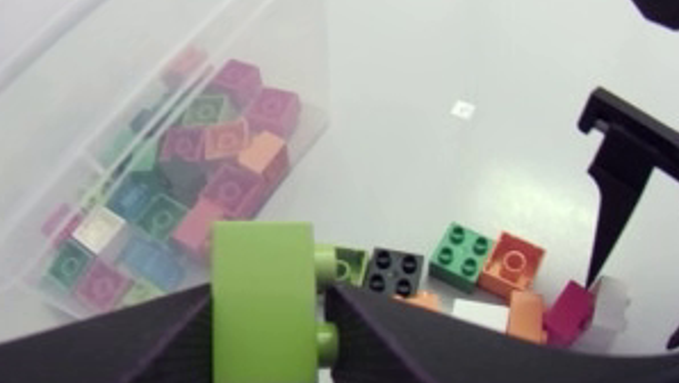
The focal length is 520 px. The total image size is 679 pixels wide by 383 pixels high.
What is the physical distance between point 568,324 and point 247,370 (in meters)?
0.23

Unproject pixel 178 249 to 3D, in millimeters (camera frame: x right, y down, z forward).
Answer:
(-90, 34, 282)

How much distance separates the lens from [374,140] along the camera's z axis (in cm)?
38.8

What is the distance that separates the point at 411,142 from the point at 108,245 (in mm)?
235

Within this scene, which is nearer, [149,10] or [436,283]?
[436,283]

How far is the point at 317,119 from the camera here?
380 mm

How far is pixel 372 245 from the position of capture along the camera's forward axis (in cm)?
33.8

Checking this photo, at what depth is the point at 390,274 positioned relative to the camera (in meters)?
0.30

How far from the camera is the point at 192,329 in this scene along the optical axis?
0.247ft

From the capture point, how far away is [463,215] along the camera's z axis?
0.34 metres

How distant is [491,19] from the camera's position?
0.45 metres

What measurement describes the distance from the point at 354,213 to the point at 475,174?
90mm

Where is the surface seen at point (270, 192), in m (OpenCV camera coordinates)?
(-0.049, 0.001, 0.360)

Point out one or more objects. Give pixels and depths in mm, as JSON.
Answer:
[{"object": "lime brick", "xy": [267, 306], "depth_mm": 89}]

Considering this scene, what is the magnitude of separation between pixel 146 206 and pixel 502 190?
0.23 m

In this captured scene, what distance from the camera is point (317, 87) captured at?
1.171 ft

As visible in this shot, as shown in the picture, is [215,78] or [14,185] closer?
[215,78]

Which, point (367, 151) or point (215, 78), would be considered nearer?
point (215, 78)
